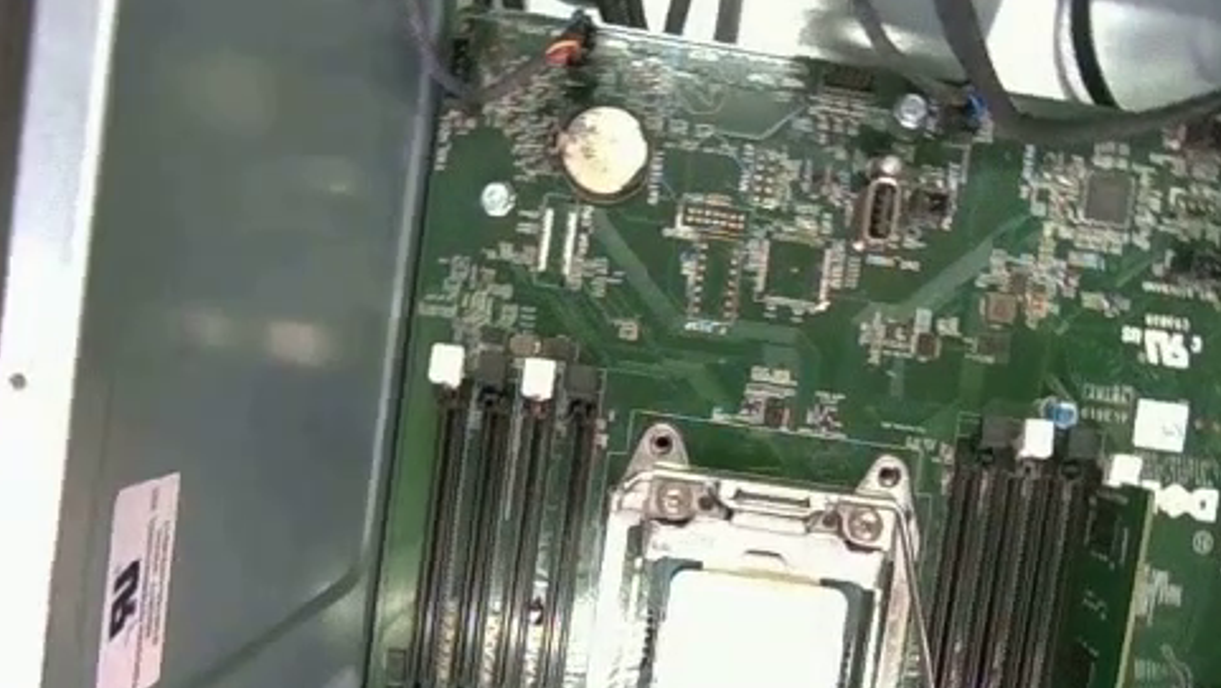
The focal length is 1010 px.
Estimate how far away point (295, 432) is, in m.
0.183
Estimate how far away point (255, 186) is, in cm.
15.2
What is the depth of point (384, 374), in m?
0.235
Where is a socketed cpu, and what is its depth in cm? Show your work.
Location: (742, 656)
Edges: (654, 651), (843, 674)
Apparent span = sqrt((843 - 654)**2 + (674 - 651)**2) = 190 px
Physical span ~ 4.6 cm
Depth = focal length * physical span / apparent span = 1010 * 4.6 / 190 = 24.5 cm
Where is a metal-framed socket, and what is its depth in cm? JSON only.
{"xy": [755, 514], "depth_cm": 24.3}
